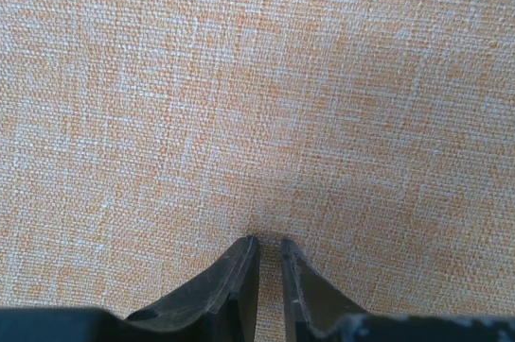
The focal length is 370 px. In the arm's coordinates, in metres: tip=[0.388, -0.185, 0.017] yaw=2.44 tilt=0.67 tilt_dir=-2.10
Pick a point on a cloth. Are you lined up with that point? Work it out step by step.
Cloth: at (381, 119)
Where the gripper would land if lowered straight down: (268, 243)
Gap right in the picture ≈ 0.041 m
Gap up in the picture ≈ 0.049 m
Picture right, in the arm's axes = (cos(yaw), sin(yaw)) = (cos(2.44), sin(2.44)) = (-0.764, 0.645)
Picture up, in the arm's axes = (-sin(yaw), cos(yaw)) = (-0.645, -0.764)
Move = gap right × picture right + gap up × picture up = 0.041 × (-0.764, 0.645) + 0.049 × (-0.645, -0.764) = (-0.063, -0.011) m
New position = tip + move = (0.388, -0.185) + (-0.063, -0.011) = (0.325, -0.196) m
Length of the move = √((-0.063)² + (-0.011)²) = 0.064 m
Lined up (within 0.02 m)? 0.064 ≥ 0.02, so no
